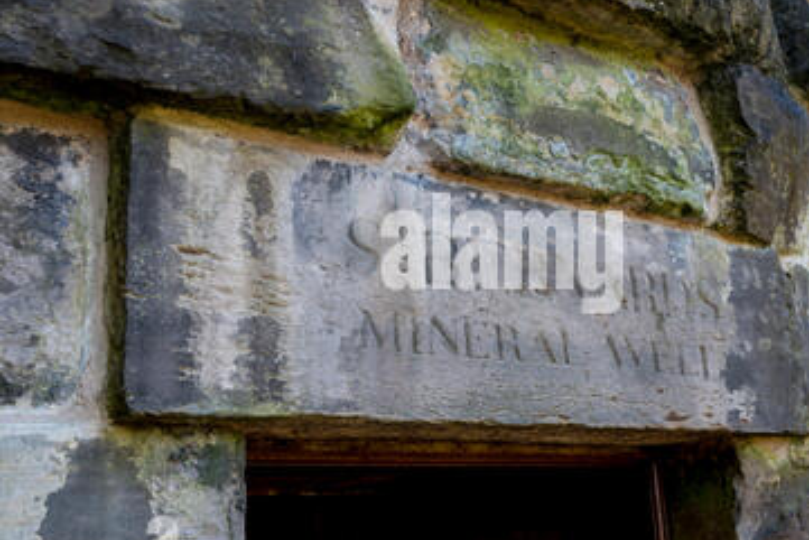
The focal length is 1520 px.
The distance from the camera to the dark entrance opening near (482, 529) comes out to 2.6 metres.
